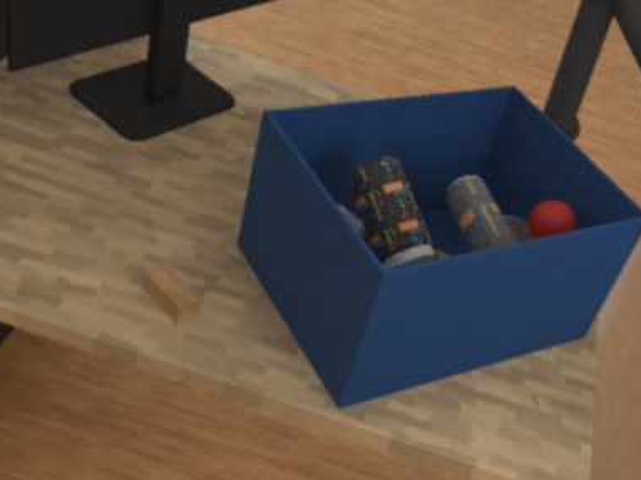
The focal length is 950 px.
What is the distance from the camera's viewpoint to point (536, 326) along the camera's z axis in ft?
4.00

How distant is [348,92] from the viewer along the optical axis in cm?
167.1

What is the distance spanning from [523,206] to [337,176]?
28.3cm

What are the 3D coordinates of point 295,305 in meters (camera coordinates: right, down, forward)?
(-0.030, 0.081, 1.179)

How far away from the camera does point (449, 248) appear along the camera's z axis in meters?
1.39

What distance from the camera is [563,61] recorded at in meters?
1.44

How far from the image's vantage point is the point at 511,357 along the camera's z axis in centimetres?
124.3

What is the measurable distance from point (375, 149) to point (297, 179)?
214mm

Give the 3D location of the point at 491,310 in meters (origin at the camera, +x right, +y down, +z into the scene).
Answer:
(0.207, 0.085, 1.136)

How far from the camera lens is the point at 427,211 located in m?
1.45

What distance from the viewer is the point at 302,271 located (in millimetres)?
1147

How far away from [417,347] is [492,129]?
1.387 feet

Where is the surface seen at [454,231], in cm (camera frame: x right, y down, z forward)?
(20.3, -1.3, 142.7)

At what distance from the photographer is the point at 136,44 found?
164.3 cm

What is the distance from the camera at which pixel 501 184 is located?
55.43 inches
